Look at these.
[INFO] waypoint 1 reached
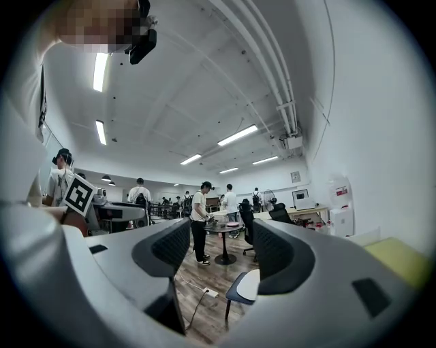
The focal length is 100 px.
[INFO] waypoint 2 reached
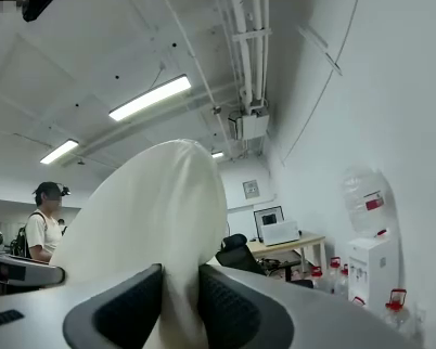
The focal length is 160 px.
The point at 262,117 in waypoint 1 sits 3.13 metres from the camera.
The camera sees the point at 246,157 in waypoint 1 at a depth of 6.08 metres.
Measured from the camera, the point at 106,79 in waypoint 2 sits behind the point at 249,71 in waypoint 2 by 0.34 metres.
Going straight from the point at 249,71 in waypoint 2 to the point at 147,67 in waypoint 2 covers 1.68 metres.
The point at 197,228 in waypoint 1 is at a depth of 1.77 metres.
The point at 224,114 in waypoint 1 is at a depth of 3.06 metres.
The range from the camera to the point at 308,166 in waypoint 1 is 4.03 metres.
